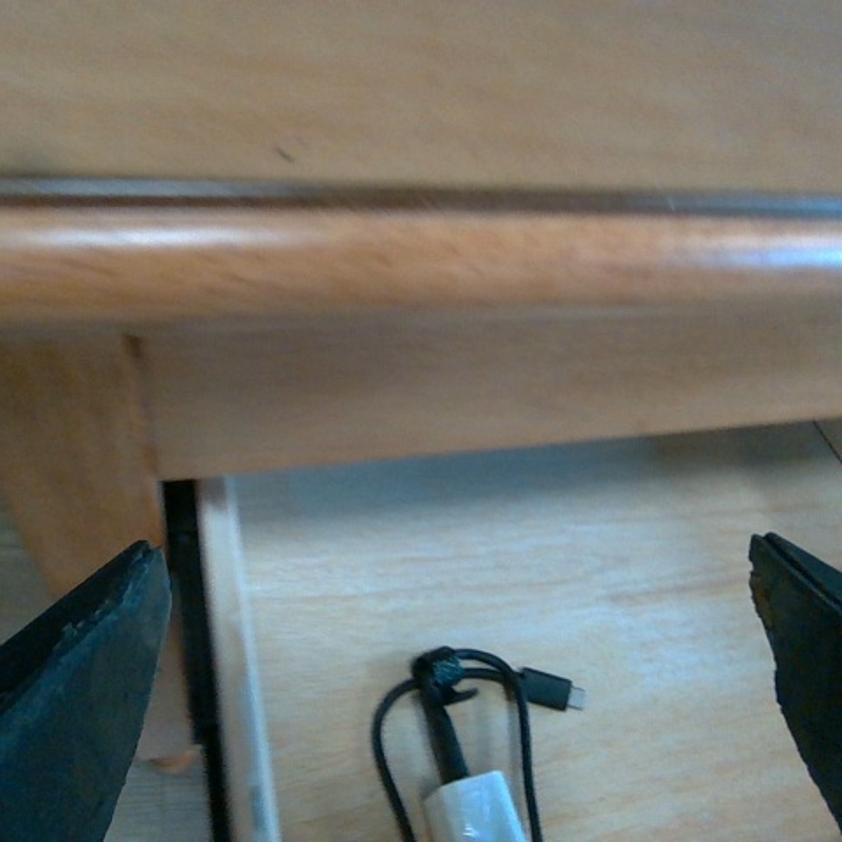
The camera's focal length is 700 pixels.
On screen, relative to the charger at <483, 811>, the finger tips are higher.
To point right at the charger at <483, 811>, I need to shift 2.4 centimetres right and 16.6 centimetres down.
